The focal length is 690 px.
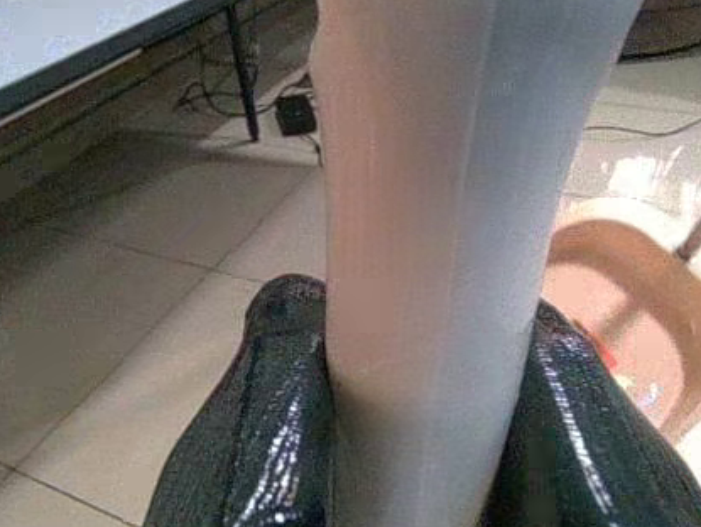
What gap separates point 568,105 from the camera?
0.186ft

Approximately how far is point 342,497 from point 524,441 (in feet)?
0.08

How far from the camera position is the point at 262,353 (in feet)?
0.21

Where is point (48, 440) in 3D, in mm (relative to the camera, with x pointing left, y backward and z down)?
(434, -979, 254)

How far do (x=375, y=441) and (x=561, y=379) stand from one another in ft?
0.06

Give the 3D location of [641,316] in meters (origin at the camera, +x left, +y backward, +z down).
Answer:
(-0.266, -0.628, 0.049)

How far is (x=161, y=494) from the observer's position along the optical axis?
61 millimetres

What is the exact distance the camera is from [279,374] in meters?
0.06

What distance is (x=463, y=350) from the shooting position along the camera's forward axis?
0.06m

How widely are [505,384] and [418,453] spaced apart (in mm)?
11

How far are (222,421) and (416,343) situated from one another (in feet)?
0.06

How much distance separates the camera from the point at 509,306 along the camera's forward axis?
0.203 feet

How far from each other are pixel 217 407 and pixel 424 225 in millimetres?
25

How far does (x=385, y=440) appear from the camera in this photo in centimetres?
6.8

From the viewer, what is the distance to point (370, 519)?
0.245 feet

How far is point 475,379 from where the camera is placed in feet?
0.21

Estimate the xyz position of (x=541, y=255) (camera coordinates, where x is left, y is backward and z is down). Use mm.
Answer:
(-17, -63, -1)
